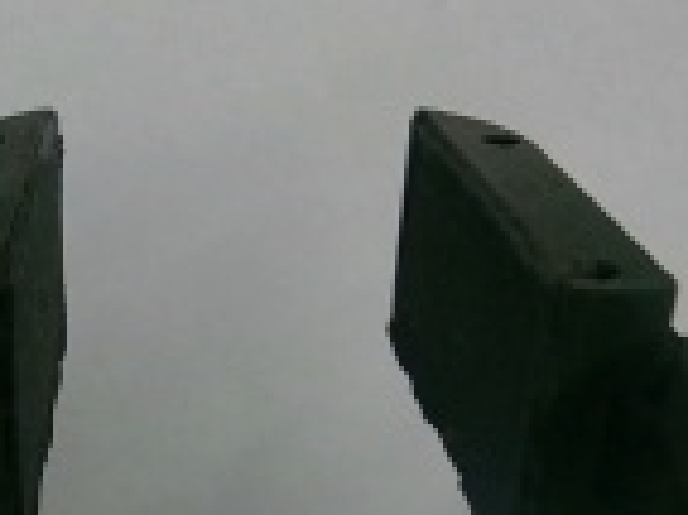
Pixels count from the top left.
| closer to viewer the spot at (286,98) vs the spot at (430,252) | the spot at (430,252) |
| depth at the spot at (300,60) | 18.1cm |
| the spot at (435,243) range from camera | 10.6cm |
